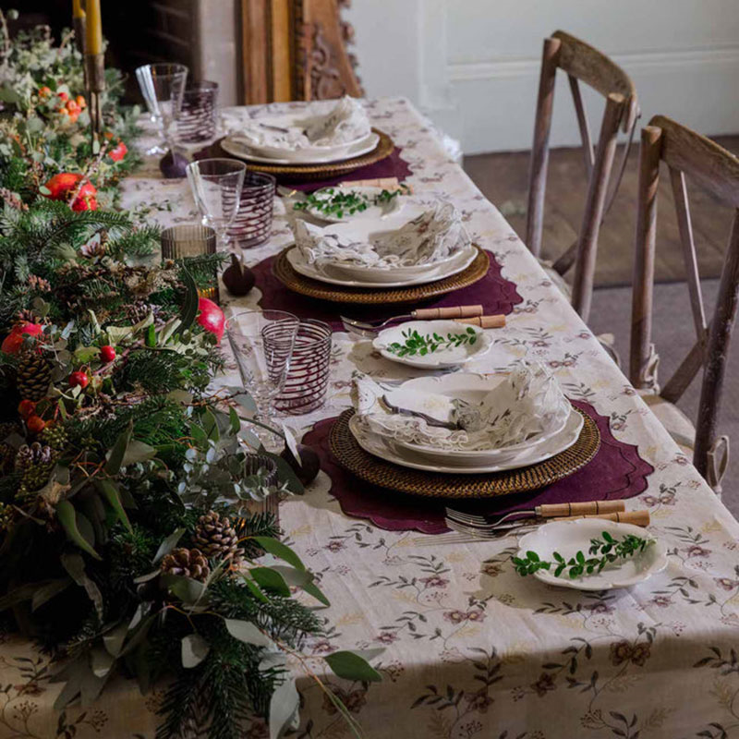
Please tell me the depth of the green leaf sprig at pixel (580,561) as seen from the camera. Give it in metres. That's 1.81 m.
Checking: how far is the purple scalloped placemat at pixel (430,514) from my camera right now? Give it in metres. Its depth is about 1.95 m.
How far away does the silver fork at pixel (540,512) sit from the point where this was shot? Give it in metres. The camera is 1.93 m from the silver fork at pixel (540,512).
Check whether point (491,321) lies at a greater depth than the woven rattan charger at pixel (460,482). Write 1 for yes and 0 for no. 1
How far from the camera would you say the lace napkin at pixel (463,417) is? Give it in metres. Its depth is about 2.10 m.
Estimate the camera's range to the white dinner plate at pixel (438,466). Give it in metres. The camera is 1.99 m from the white dinner plate at pixel (438,466).
